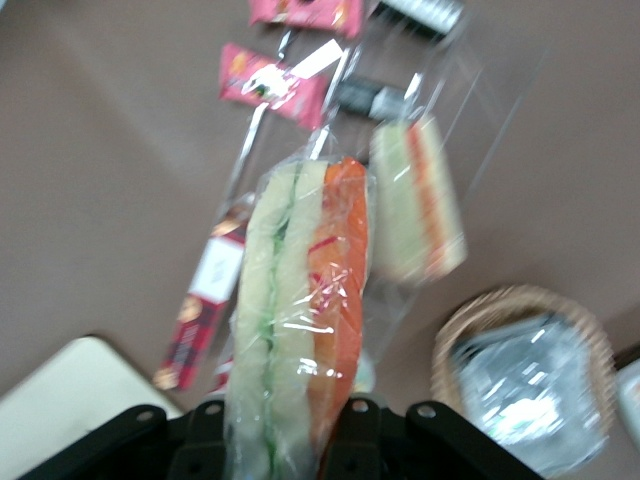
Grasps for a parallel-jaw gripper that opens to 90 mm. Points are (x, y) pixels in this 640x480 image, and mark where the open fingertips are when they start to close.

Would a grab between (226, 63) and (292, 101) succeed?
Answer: No

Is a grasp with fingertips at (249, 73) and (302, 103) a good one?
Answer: No

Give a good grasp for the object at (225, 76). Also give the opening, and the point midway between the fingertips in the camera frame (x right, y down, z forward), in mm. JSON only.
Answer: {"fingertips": [[268, 118], [283, 58]], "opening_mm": 70, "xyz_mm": [-58, -180, 455]}

